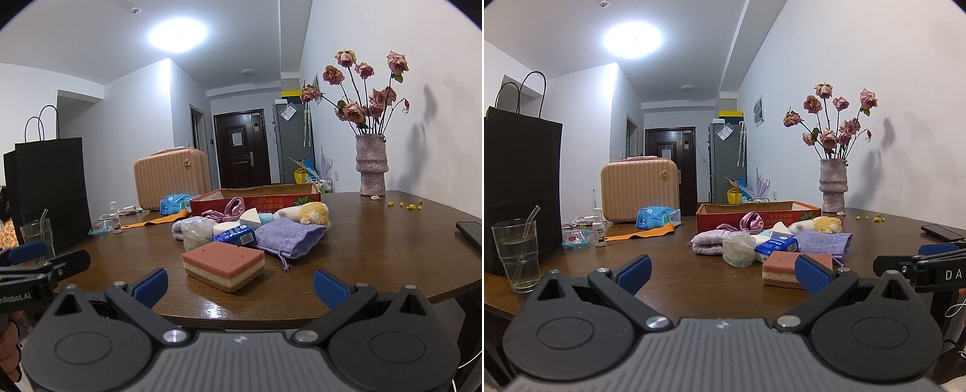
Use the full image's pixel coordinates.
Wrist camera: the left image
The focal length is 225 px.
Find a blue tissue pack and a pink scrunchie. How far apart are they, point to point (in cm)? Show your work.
Blue tissue pack: pixel (236, 236), depth ≈ 37.9 cm
Pink scrunchie: pixel (233, 206), depth ≈ 51.7 cm
Difference across the image ≈ 5.9 cm
Depth difference = 51.7 − 37.9 = 13.8 cm
Total distance = √(difference across the image² + depth difference²) = √(5.9² + 13.8²) = 15.0 cm
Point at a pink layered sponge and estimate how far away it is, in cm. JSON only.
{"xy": [223, 265], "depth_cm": 27.0}
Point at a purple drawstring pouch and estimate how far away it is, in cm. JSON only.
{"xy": [289, 236], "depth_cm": 33.9}
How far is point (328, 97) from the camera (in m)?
1.87
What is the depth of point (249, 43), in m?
2.57
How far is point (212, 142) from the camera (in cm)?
485.7
